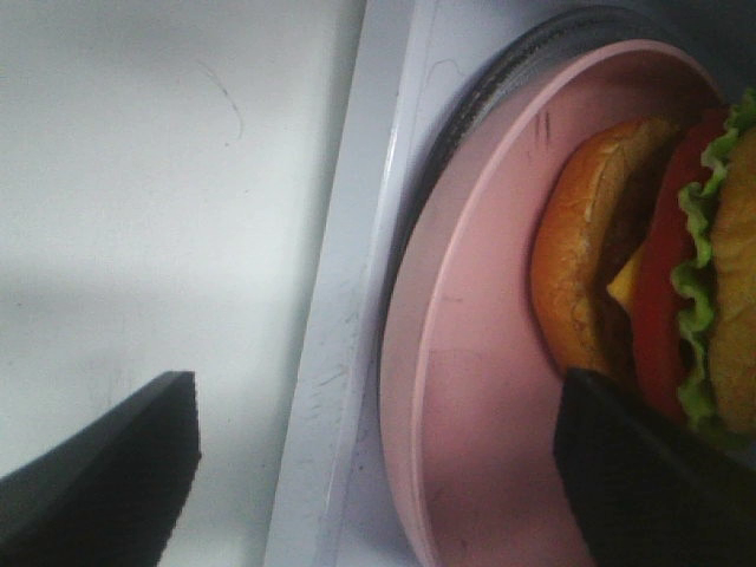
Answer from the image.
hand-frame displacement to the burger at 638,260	right: 8 centimeters, then up: 1 centimeter, then forward: 6 centimeters
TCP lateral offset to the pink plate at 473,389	right: 3 centimeters
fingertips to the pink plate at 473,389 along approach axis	7 centimeters
